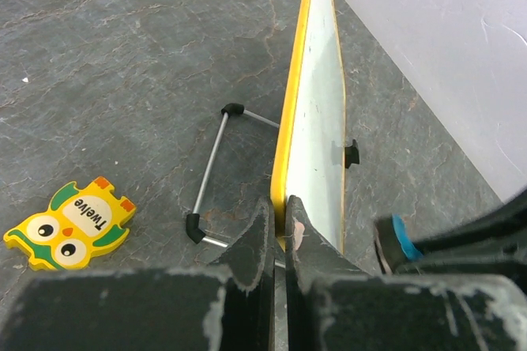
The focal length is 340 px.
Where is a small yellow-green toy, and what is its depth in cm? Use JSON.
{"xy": [70, 233], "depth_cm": 22.5}
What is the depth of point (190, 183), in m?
0.306
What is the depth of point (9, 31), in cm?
28.3
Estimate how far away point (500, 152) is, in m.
0.605
